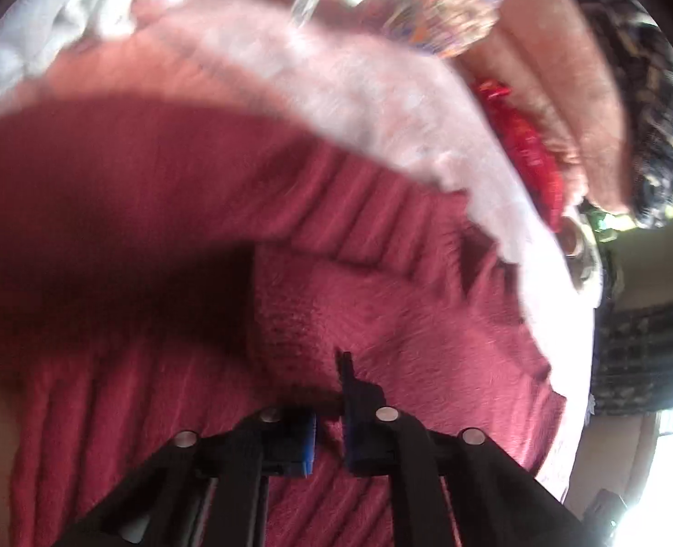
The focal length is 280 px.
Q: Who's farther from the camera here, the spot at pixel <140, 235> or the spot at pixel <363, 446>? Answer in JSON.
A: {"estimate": "spot at pixel <140, 235>"}
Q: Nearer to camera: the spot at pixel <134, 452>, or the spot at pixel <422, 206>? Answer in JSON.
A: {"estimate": "spot at pixel <134, 452>"}
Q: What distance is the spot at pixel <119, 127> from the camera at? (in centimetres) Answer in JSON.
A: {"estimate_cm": 10.4}
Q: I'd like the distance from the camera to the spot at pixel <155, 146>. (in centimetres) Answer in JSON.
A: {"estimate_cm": 11.1}
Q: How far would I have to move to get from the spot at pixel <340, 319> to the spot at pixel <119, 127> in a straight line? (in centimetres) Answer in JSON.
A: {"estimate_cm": 16.1}
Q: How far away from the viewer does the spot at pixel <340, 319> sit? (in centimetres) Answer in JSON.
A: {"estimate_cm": 13.2}
